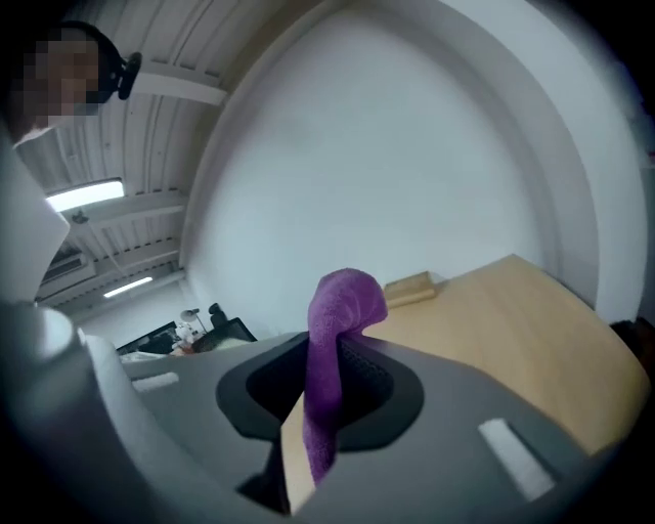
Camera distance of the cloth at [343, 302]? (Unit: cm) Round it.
roughly 10cm
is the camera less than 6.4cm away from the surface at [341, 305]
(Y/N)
N
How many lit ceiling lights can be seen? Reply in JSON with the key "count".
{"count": 2}
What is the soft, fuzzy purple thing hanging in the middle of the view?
It looks like a piece of purple cloth, perhaps a towel.
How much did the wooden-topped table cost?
The photo can't tell me what the table cost.
